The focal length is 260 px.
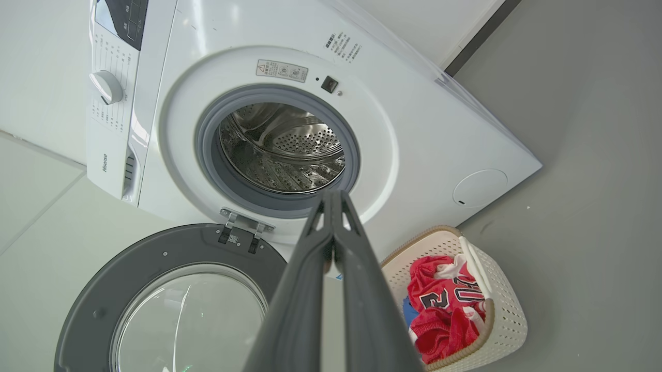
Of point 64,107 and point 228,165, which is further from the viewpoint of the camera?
point 64,107

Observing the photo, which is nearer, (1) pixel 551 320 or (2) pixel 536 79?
(1) pixel 551 320

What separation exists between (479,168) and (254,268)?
540 mm

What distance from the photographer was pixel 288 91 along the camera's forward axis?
43.5 cm

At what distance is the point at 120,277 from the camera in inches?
19.19

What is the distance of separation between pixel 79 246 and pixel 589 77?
1460 millimetres

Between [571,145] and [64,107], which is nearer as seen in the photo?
[571,145]

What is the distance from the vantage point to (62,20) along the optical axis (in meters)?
0.812

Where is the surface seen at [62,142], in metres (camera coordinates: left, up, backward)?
(1.211, 0.186, -1.122)

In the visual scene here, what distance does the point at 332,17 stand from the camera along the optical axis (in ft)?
1.135

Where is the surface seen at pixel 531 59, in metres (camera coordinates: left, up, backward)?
(-0.560, 0.342, -0.677)

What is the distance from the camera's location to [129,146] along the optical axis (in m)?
0.516

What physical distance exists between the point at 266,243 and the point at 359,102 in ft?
1.398

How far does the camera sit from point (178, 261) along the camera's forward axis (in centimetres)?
54.6

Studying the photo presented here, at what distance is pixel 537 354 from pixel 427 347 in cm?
18.1

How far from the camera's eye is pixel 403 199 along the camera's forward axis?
1.869 feet

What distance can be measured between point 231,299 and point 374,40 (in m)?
0.575

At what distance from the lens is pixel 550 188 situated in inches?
19.98

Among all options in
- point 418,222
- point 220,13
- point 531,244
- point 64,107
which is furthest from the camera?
point 64,107

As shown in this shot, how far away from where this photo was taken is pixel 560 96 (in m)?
0.565

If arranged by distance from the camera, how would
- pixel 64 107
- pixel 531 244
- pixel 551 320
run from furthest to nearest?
pixel 64 107 > pixel 531 244 > pixel 551 320

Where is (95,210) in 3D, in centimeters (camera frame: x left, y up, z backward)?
(86.9, -9.9, -93.6)

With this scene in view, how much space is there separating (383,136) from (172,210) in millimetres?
530
